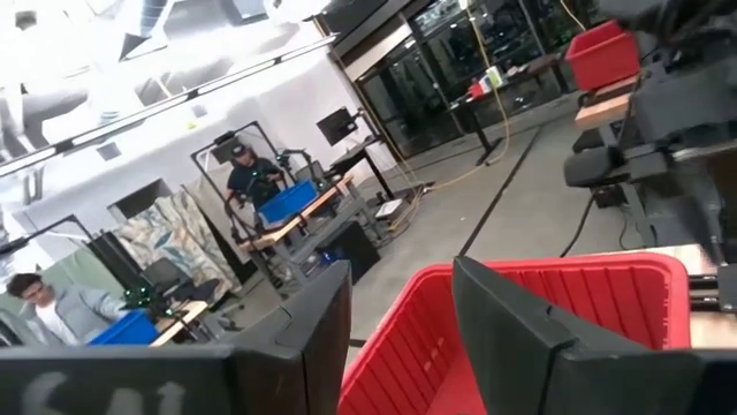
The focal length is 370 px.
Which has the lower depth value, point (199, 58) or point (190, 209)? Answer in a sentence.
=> Point (199, 58) is the nearer one.
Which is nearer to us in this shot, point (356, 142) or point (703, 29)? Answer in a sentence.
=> Point (703, 29) is nearer.
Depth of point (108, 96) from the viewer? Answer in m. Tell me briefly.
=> 3.36 meters, roughly.
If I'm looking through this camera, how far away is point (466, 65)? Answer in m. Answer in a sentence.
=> It's roughly 5.17 meters from the lens.
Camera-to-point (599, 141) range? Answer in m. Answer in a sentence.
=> I'd say 2.30 meters.
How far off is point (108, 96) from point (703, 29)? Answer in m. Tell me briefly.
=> Around 4.17 meters, point to point.
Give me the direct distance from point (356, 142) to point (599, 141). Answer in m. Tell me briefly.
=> Around 2.86 meters, point to point.
